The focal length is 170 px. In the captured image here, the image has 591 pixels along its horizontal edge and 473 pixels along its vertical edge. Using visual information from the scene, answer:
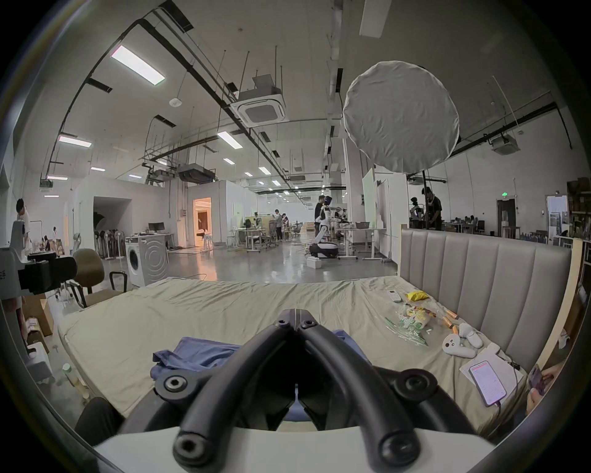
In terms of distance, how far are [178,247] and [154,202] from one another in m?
2.283

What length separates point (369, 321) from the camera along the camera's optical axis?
0.630m

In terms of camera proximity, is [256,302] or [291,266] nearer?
[256,302]

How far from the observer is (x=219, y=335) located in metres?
0.567

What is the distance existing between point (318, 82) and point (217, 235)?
6946 millimetres

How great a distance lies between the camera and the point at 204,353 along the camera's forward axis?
0.446 meters

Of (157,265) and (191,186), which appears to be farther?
(191,186)

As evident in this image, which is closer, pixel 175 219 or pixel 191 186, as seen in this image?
pixel 175 219

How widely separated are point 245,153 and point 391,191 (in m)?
6.468

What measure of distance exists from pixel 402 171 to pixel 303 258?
354.4cm

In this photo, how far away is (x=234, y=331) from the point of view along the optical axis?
606mm

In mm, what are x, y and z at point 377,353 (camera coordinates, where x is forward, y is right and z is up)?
(436, 261, -374)

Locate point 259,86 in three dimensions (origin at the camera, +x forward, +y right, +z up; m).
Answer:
(3.859, -1.071, 4.447)

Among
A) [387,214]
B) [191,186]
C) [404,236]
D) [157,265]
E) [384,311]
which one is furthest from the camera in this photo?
[191,186]

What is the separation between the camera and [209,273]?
333.8 cm

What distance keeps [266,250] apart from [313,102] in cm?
547.9

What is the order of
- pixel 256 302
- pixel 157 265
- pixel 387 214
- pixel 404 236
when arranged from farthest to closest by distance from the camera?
1. pixel 387 214
2. pixel 157 265
3. pixel 404 236
4. pixel 256 302

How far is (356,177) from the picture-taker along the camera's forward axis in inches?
226.69

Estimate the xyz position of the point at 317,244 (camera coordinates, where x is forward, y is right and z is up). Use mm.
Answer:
(4236, 524, -203)

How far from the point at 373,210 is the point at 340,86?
3.688m

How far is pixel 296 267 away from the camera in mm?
3647

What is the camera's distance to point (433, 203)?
3112 millimetres

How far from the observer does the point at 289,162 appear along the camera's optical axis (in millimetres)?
8043
